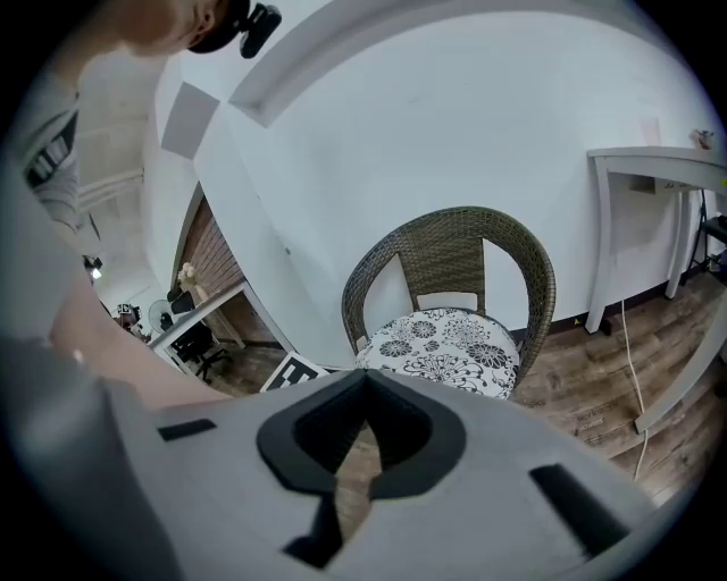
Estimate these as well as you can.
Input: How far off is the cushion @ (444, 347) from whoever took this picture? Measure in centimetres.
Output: 38.5
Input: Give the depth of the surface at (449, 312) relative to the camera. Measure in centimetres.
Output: 49.9
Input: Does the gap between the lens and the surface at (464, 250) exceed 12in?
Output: Yes.
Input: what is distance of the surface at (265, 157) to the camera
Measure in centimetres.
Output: 55.0
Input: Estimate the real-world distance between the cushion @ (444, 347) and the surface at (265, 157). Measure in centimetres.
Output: 93.1
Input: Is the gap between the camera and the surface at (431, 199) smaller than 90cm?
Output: Yes.
